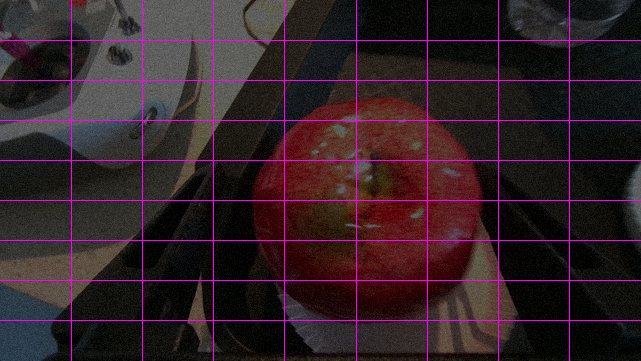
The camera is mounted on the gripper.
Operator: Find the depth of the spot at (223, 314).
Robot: 14.4cm
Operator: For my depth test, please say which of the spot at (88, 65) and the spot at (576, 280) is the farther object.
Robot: the spot at (88, 65)
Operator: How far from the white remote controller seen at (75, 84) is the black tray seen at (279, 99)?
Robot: 10.1cm
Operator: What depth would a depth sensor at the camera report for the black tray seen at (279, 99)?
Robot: 17.3cm
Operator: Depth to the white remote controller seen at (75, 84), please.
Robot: 16.0cm
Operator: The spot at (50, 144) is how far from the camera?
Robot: 15.3cm
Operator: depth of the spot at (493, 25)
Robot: 23.6cm
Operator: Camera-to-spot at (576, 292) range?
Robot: 6.9cm
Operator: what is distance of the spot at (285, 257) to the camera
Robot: 8.7cm
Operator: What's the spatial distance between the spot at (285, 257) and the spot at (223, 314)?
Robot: 7.7cm
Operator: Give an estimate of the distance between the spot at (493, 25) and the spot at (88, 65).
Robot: 26.2cm
